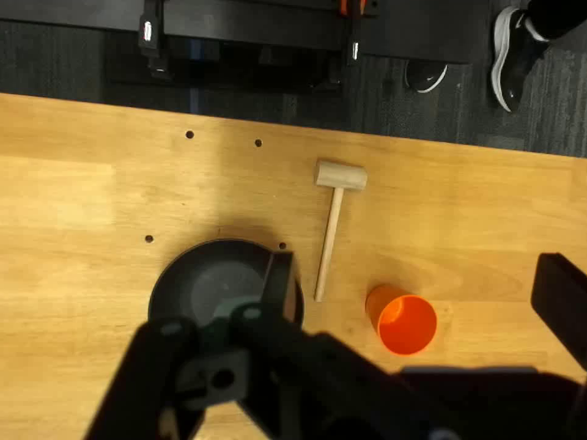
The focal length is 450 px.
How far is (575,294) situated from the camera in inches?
4.98

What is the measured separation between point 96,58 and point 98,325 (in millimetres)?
959

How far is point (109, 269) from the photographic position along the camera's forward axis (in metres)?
0.554

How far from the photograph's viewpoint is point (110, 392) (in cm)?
9.0

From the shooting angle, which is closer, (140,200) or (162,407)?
(162,407)

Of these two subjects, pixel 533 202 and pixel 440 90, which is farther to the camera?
pixel 440 90

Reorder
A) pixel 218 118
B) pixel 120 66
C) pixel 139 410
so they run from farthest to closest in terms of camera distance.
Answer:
pixel 120 66
pixel 218 118
pixel 139 410

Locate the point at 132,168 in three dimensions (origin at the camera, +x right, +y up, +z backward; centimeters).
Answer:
(-18.7, 6.0, -54.4)

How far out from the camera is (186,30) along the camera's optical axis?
534mm

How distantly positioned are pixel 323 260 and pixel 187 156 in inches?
8.26

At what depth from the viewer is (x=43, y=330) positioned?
55.3 cm

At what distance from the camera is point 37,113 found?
0.527 meters

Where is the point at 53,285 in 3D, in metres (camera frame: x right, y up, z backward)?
(-0.277, -0.076, -0.549)

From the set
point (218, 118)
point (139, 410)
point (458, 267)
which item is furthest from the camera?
point (458, 267)

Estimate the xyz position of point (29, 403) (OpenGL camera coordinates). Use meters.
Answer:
(-0.310, -0.218, -0.561)

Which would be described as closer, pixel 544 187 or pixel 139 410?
pixel 139 410

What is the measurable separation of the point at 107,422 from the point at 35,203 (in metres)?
0.524

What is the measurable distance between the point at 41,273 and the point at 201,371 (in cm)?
51.2

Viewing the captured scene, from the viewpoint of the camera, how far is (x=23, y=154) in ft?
1.738

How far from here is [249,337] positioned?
0.107 meters

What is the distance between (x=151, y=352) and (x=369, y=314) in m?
0.505

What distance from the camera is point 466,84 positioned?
141.4cm

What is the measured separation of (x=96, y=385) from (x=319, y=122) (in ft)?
3.263
